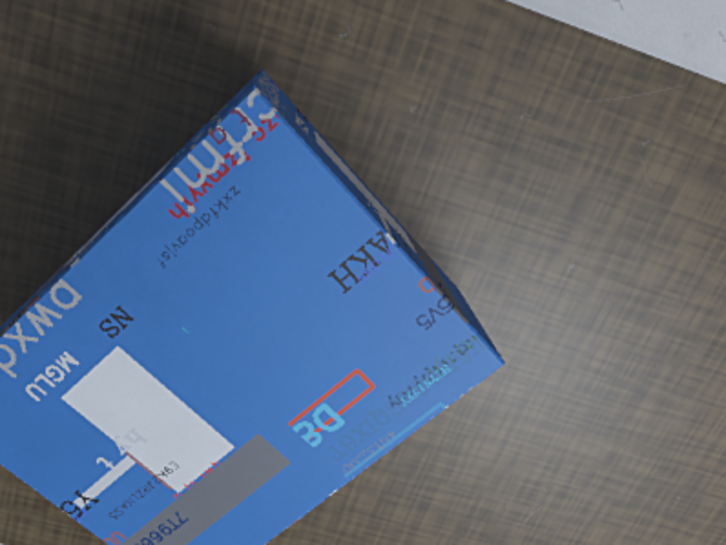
the spot at pixel [451, 429] depth (from camera): 29.2 cm
depth reading for the box seen at [221, 350]: 19.9 cm
real distance the box seen at [221, 350] to the spot at pixel [75, 308]: 4.3 cm
